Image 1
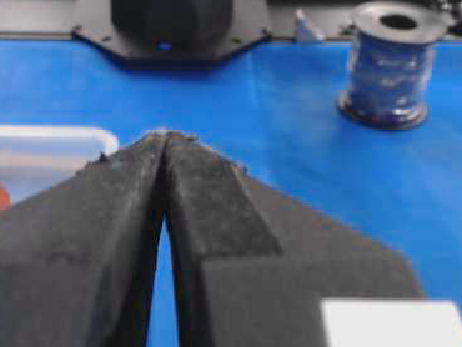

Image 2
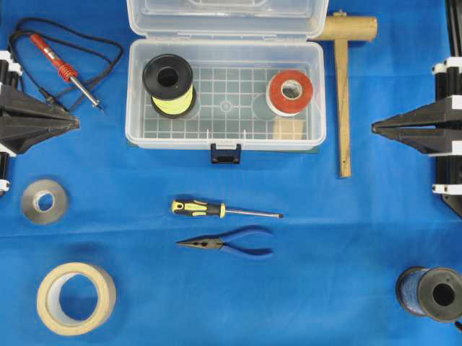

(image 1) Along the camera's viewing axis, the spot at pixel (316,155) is 57.6 cm out.
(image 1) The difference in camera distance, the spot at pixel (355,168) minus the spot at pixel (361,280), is 8.2 cm.
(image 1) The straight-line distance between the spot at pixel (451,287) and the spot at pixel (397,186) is 2.3 cm.
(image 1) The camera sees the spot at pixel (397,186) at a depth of 12.8 cm.
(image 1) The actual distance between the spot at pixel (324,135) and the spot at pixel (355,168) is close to 45.5 cm.
